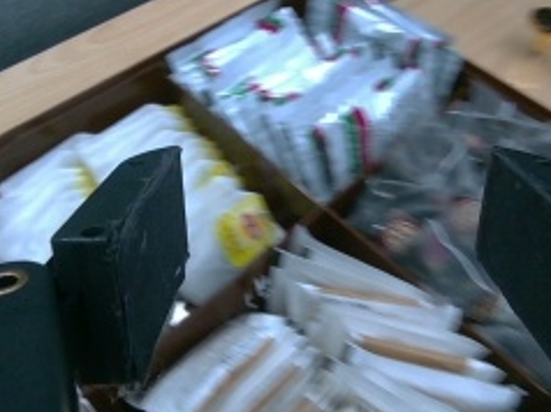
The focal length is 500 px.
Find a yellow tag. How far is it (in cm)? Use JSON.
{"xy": [246, 225], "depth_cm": 25.5}
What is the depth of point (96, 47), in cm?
37.3
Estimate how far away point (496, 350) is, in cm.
19.6
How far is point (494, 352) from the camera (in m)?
0.196
